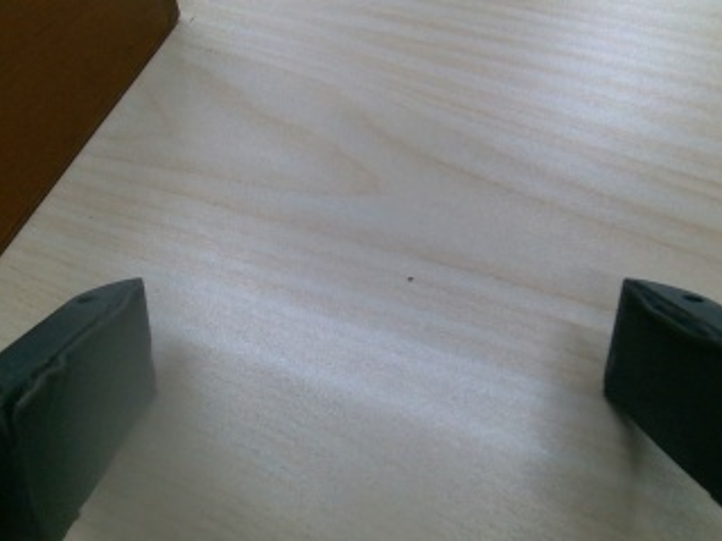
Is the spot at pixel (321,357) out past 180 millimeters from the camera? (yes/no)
no
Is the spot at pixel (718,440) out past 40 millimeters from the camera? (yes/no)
yes
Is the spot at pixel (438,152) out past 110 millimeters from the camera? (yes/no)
yes
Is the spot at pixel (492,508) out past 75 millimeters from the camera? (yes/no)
yes
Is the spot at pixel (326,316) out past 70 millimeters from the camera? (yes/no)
yes
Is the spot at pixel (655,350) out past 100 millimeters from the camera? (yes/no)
no
